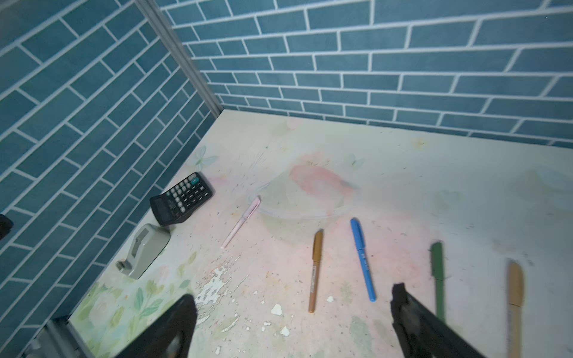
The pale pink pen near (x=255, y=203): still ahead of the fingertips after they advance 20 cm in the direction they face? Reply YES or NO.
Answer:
YES.
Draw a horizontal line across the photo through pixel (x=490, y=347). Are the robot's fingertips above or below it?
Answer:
Above.
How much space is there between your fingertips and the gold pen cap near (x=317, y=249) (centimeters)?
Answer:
32.0
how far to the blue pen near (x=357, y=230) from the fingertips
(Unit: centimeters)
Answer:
33.0
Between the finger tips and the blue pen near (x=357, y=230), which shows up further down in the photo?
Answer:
The finger tips.
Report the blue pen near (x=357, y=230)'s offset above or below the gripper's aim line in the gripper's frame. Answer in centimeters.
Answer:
down 16.1
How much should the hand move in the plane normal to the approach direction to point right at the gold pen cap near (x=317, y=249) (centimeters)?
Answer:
right 5.5, down 19.7
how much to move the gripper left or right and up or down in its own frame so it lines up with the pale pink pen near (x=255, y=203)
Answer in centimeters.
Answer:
left 8.4, down 17.2
